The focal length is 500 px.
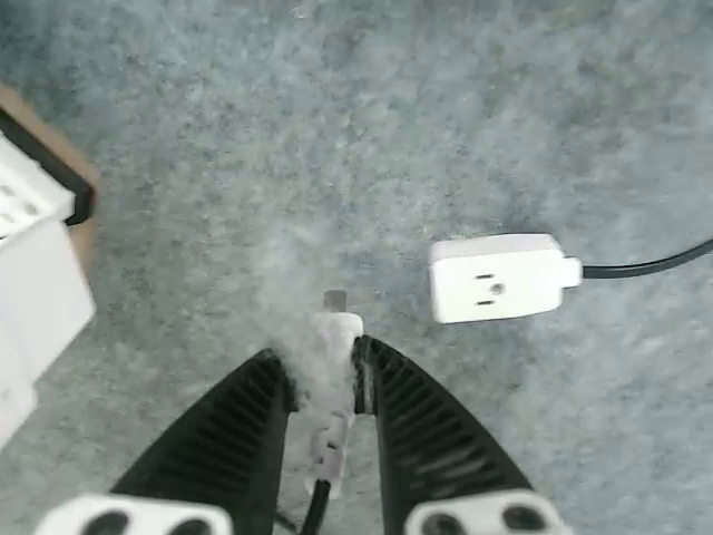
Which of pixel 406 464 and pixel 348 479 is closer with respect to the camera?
pixel 406 464

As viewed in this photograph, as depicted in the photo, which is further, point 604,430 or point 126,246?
point 604,430

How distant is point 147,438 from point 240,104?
17.0cm

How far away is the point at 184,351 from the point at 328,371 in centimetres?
12.7

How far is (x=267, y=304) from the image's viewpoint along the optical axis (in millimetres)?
219

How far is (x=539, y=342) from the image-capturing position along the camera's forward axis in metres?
0.232

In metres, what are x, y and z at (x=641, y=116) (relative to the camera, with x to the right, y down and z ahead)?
(0.102, -0.057, 0.189)

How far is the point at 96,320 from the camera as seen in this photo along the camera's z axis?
219 millimetres

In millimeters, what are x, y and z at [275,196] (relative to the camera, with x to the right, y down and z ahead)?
(-36, -28, 198)

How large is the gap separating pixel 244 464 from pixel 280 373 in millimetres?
32

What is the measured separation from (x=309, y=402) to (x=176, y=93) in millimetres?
124

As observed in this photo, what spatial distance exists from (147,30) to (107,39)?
1.4 cm

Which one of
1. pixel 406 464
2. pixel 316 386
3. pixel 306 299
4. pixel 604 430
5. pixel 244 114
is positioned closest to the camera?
pixel 406 464

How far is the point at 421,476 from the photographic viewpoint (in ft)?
0.286

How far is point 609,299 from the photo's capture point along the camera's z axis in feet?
0.730

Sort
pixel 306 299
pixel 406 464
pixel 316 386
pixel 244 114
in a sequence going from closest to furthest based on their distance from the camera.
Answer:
pixel 406 464, pixel 316 386, pixel 244 114, pixel 306 299

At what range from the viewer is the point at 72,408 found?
0.240 metres

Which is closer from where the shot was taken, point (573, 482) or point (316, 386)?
point (316, 386)

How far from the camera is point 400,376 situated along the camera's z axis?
0.383 feet

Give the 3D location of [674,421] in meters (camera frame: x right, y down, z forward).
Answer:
(0.156, 0.078, 0.256)

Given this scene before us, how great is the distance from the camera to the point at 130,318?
0.721ft

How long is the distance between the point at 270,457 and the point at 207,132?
5.09 inches

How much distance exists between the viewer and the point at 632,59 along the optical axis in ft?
0.591
